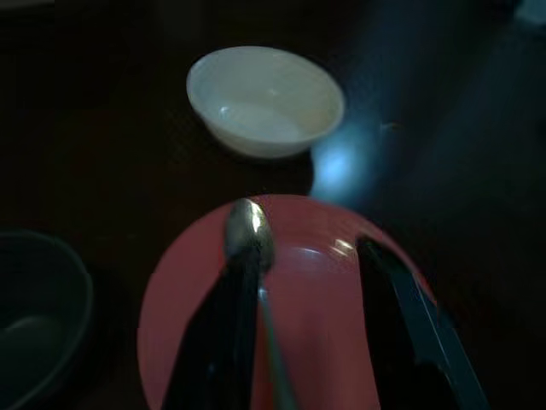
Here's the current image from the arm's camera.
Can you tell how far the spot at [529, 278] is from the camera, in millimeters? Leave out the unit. 309
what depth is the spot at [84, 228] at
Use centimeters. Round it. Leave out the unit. 27
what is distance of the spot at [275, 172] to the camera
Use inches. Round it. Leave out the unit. 13
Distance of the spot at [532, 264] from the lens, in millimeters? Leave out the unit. 320
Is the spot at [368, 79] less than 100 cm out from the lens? Yes
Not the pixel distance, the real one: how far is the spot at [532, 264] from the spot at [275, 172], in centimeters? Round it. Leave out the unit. 25
